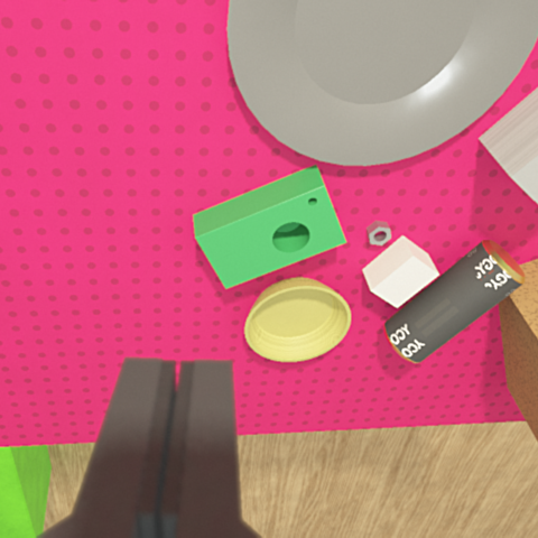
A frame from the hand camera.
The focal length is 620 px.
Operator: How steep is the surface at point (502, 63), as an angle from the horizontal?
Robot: 9 deg
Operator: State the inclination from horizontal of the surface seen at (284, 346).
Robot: 64 deg
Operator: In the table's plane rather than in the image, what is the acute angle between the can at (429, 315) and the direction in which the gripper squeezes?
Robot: 54 deg
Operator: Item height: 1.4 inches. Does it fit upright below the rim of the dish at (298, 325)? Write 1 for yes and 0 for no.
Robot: 0
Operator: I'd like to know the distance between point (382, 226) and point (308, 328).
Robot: 5.5 inches
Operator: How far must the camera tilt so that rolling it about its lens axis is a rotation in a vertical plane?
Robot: 49 deg
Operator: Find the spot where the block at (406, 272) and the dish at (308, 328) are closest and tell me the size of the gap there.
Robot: 1.0 inches
